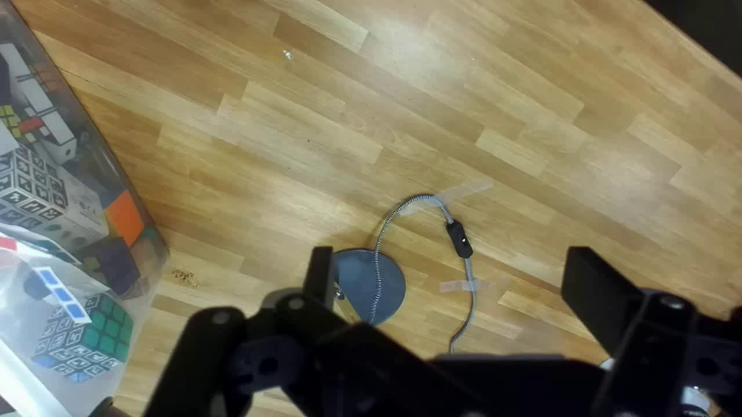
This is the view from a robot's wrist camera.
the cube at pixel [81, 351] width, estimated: 8.4 centimeters.
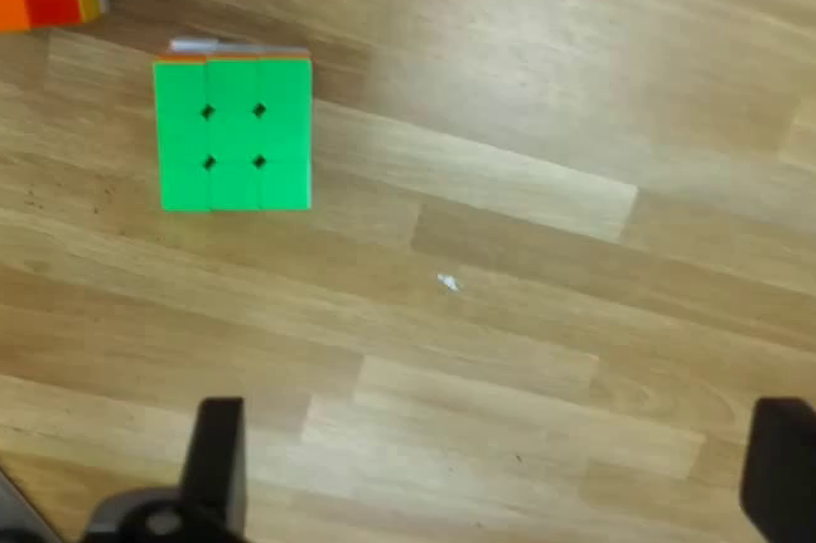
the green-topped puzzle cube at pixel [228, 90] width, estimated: 5.5 centimeters.
